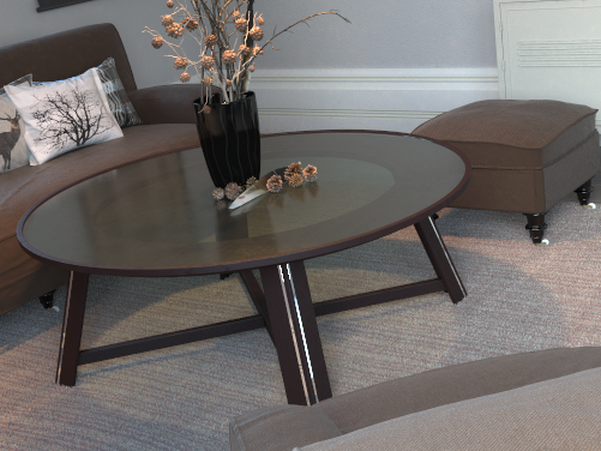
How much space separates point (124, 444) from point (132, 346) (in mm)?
514

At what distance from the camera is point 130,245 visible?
2.71 meters

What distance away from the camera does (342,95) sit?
555 centimetres

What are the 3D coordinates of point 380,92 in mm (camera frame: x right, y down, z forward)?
(409, -672, 5408)

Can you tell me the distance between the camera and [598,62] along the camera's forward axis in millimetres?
4193

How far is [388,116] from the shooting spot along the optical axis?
5434mm

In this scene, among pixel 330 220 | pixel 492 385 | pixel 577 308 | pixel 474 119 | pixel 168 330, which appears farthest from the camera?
pixel 474 119

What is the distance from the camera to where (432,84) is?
17.2 feet

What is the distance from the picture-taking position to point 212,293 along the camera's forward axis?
3.66m

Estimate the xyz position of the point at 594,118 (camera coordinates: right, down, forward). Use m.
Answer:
(1.07, -0.39, 3.84)

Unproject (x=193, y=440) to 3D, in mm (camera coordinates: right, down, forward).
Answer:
(-267, 540, 2662)

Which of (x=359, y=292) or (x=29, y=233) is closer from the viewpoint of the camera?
(x=29, y=233)

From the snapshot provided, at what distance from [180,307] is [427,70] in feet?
7.30

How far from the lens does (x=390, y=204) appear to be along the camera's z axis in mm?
2746

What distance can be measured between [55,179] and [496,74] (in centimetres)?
228

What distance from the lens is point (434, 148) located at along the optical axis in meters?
3.23

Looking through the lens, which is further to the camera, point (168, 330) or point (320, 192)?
point (168, 330)

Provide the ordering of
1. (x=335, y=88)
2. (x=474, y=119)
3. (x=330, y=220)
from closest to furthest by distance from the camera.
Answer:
(x=330, y=220) < (x=474, y=119) < (x=335, y=88)

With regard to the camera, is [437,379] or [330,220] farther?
[330,220]

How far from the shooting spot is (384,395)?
1.83 metres

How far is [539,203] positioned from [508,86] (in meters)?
1.04

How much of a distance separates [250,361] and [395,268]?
771mm

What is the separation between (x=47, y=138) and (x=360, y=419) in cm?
252
